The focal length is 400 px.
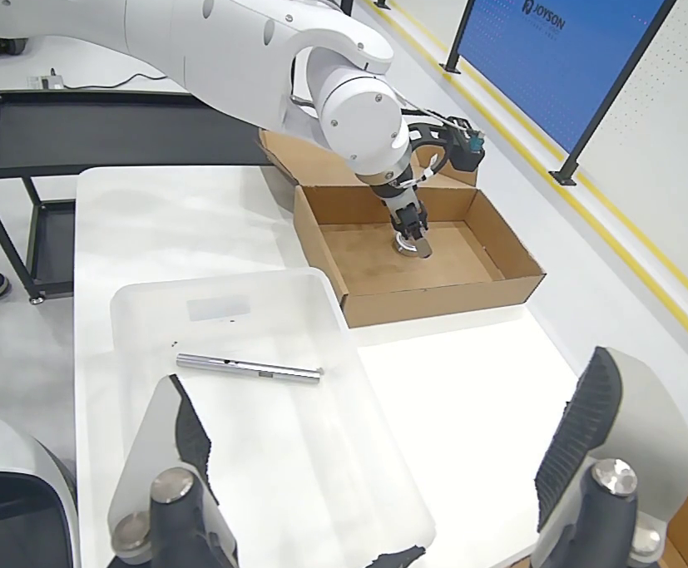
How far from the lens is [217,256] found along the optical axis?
559mm

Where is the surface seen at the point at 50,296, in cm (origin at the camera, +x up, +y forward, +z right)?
(-4.9, 124.2, -85.2)

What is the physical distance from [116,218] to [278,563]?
47.6 centimetres

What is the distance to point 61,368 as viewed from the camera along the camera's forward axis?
3.601ft

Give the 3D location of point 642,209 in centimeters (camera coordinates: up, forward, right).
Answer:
(41.1, 207.9, 164.8)

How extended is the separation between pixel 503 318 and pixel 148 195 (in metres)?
0.543

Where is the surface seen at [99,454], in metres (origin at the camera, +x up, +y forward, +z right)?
(-0.153, 0.357, -0.216)

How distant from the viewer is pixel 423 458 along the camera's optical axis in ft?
1.316

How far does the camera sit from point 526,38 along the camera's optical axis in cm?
265.6

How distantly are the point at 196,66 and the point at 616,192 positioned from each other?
8.266 feet

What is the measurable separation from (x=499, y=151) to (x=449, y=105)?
0.510m

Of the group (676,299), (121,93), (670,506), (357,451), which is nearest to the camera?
(670,506)

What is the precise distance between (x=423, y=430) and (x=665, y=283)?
2121mm

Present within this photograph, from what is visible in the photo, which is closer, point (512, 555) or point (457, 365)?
point (512, 555)

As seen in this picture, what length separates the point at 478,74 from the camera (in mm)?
3110

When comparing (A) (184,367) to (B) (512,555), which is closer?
(B) (512,555)

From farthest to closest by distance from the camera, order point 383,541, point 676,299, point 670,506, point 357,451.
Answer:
point 676,299, point 357,451, point 383,541, point 670,506

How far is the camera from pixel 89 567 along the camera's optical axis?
0.296m

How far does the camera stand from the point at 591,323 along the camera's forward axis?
156.1 cm

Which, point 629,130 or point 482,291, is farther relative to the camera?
point 629,130

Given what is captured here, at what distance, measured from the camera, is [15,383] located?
1047 mm

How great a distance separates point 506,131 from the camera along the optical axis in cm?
264.4

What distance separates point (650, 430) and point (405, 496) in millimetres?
324
